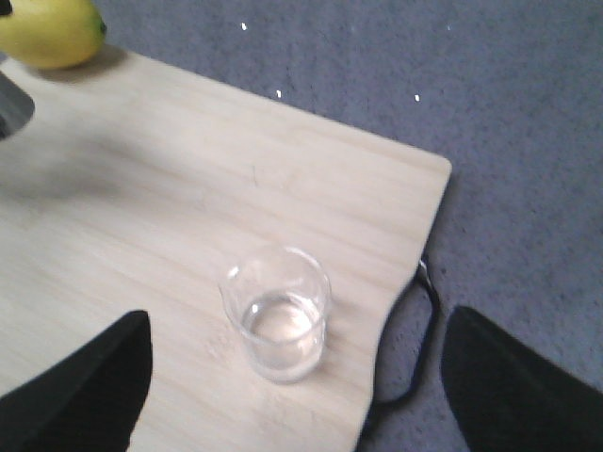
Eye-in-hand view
### Do we move right or left to line up with the lemon?
Confirmed: left.

### Approach-axis distance from fingertips to the lemon, please.
275 millimetres or so.

